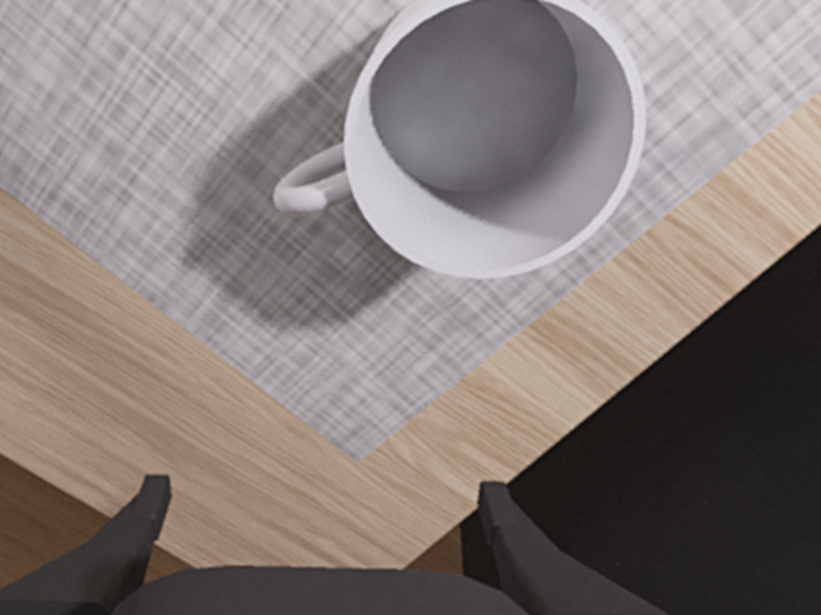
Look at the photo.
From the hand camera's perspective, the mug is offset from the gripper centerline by 51 millimeters up.
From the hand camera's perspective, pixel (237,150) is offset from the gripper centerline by 38 millimeters up.
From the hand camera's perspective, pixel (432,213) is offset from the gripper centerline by 25 millimeters up.
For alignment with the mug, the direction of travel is right.
